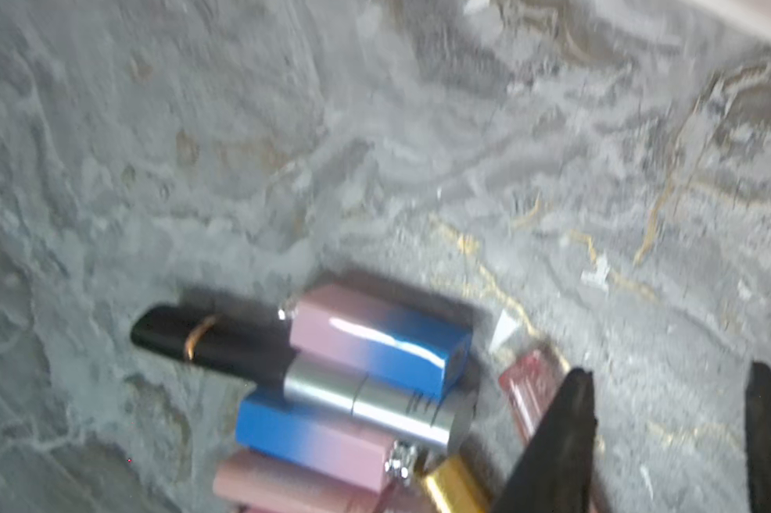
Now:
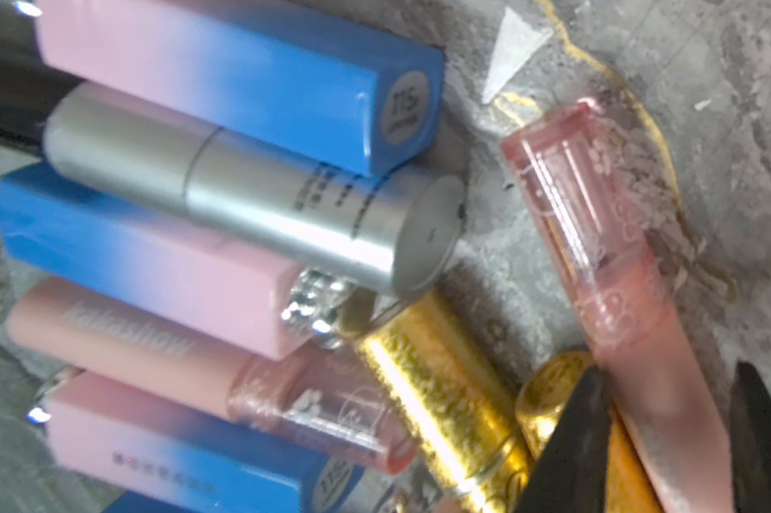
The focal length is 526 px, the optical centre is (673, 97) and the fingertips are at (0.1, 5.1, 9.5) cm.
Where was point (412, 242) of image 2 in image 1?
[456, 427]
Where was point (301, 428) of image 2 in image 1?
out of view
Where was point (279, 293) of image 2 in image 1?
[386, 455]
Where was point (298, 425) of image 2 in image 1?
out of view
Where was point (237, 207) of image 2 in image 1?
[377, 413]
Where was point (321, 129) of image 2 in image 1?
[419, 372]
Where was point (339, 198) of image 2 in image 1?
[425, 406]
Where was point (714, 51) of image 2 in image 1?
[592, 332]
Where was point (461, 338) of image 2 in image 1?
[470, 476]
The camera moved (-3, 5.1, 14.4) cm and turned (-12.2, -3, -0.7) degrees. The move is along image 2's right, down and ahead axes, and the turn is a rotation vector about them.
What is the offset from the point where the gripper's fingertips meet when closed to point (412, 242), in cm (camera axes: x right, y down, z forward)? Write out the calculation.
Match in image 1: (456, 427)
Lens distortion: small
Corrected for the turn = (456, 427) rotated by (12.2, 3, 0.7) degrees = (504, 281)
Disparity in x = 504 - 412 = 92 px
Pixels from centre = 504 - 673 = -169 px
Depth = (focal length * move right - pixels from centre * move ahead) / disparity = (526 * (-3) - (-169) * 14.4) / 92 = (-1578 - (-2433.6)) / 92 = 855.6 / 92 = 9.3 cm
Right of the camera = (x - centre x) * depth / focal length = (412 - 673) * 9.3 / 526 = -4.6 cm
Down from the camera = (y - centre y) * depth / focal length = (242 - 97) * 9.3 / 526 = 2.6 cm
From the fingertips = (right, down, depth) - fingertips = (-4.6, 2.6, 9.3) - (0.1, 5.1, 9.5) = (-4.7, -2.5, -0.2) cm
If I closed now, would that point be between the fingertips? no
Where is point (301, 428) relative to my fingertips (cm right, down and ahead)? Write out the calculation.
Match in image 1: out of view, so can't triangulate
Depth by eye ~ 11.7 cm
Right of the camera ~ -8.3 cm
Down from the camera ~ 6.9 cm
From the fingertips = (right, down, depth) - fingertips = (-8.3, 6.9, 11.7) - (0.1, 5.1, 9.5) = (-8.4, 1.8, 2.2) cm
If I closed now, would that point be between the fingertips? no
